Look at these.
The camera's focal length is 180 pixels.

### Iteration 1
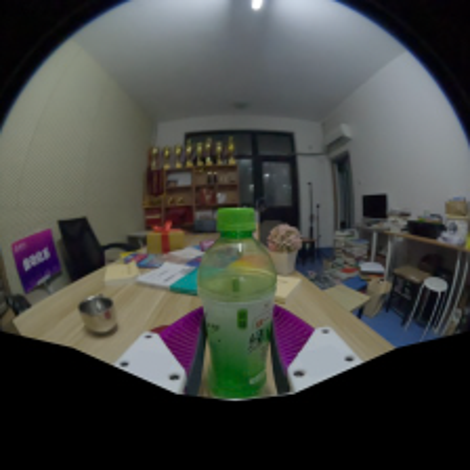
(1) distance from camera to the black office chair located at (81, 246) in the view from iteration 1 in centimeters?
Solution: 117.0 centimeters.
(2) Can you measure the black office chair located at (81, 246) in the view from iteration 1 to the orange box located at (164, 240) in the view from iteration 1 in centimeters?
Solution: 106.6 centimeters.

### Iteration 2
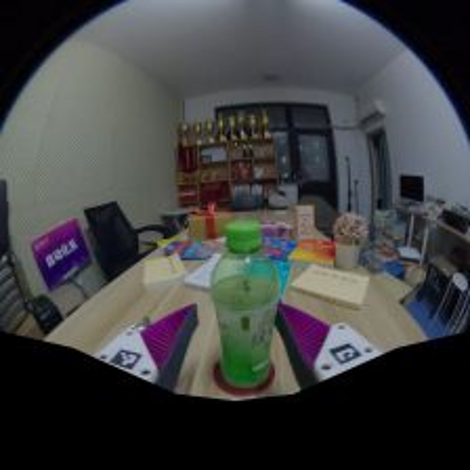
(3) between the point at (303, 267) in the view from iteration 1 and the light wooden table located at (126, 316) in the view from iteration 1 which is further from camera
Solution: The point at (303, 267) in the view from iteration 1.
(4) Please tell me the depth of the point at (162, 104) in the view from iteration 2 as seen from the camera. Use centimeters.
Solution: 219.9 centimeters.
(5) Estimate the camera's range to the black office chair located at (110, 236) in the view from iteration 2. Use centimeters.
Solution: 128.3 centimeters.
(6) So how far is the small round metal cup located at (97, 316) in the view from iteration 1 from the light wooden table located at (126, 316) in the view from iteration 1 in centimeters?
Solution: 10.0 centimeters.
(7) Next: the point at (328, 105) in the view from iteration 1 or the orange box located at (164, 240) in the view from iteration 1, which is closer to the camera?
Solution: The orange box located at (164, 240) in the view from iteration 1.
